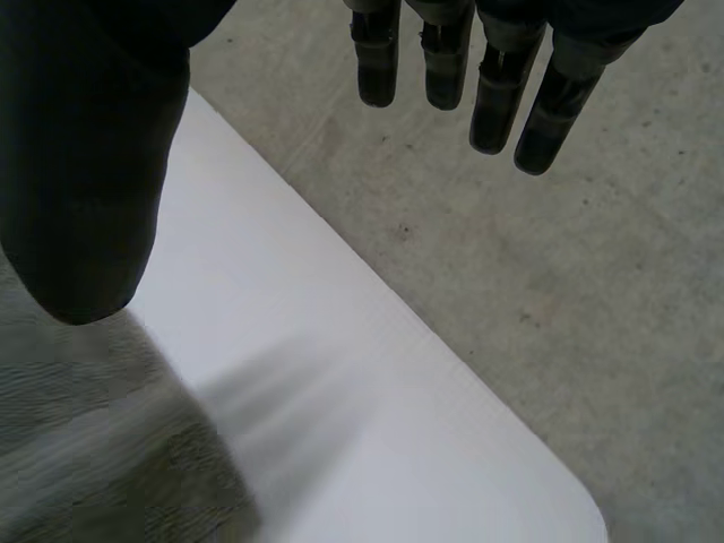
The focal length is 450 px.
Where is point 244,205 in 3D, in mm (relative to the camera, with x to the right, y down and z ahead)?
(-143, -79, 565)

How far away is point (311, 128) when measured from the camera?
0.678 meters

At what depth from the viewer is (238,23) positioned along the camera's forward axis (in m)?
0.703

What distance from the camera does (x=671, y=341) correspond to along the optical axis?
532mm

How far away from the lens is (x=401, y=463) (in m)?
0.415

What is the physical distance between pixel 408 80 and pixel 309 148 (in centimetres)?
17.8

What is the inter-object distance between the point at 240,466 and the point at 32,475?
0.412 ft

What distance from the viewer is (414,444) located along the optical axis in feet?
1.459

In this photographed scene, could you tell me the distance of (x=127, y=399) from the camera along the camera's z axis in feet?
1.009

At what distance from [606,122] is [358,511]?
504mm

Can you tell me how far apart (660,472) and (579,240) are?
12.19 inches

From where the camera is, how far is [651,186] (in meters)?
0.519

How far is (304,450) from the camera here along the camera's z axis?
1.185 feet

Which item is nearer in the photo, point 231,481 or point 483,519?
point 231,481

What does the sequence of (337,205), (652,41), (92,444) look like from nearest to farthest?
(92,444) → (652,41) → (337,205)

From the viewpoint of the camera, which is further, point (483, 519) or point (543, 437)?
point (543, 437)

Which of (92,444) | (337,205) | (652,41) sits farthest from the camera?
(337,205)

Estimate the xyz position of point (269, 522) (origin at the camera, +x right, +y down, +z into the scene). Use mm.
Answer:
(-61, 176, 305)

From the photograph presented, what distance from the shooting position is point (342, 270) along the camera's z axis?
0.604 metres

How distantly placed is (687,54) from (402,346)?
461 mm

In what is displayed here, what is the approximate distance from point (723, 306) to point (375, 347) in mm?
404

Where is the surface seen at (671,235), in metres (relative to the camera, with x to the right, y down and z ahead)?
(0.368, -0.037, 0.518)

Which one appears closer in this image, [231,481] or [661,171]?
[231,481]
